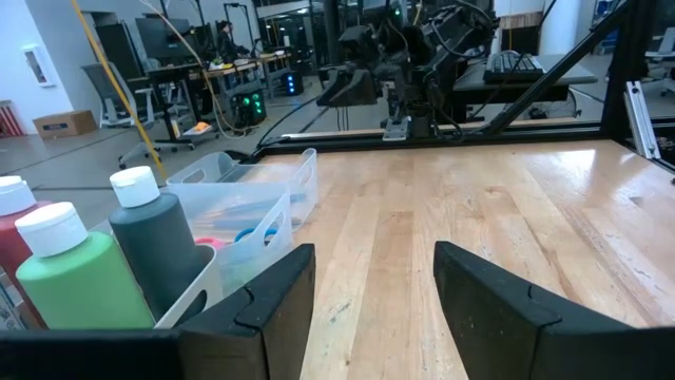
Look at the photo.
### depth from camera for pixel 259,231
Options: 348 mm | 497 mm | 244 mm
348 mm

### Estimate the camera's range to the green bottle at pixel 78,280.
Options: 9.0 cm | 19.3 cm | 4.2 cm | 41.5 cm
19.3 cm

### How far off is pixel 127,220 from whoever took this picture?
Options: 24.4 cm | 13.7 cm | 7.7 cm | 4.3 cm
24.4 cm

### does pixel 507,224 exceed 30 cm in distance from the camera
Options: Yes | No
Yes

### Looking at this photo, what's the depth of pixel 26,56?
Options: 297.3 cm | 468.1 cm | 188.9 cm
468.1 cm

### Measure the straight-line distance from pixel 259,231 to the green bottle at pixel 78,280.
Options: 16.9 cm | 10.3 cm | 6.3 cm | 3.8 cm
16.9 cm

